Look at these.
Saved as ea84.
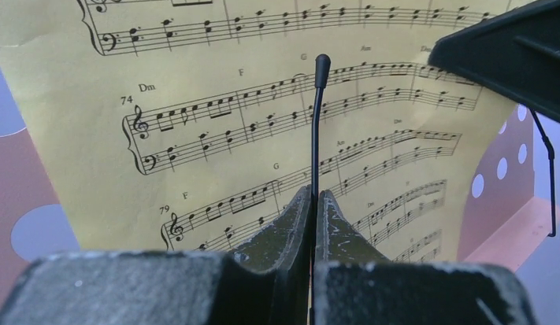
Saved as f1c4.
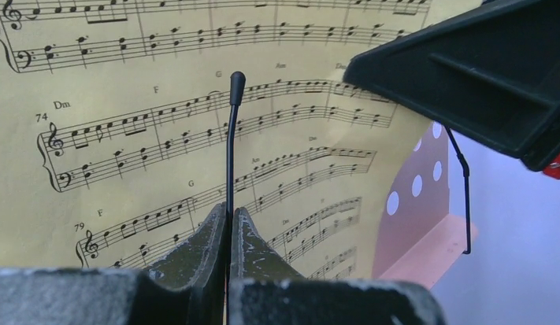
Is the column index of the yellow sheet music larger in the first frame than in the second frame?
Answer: yes
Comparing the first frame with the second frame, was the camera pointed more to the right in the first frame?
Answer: no
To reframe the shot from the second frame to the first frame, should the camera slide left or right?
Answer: left
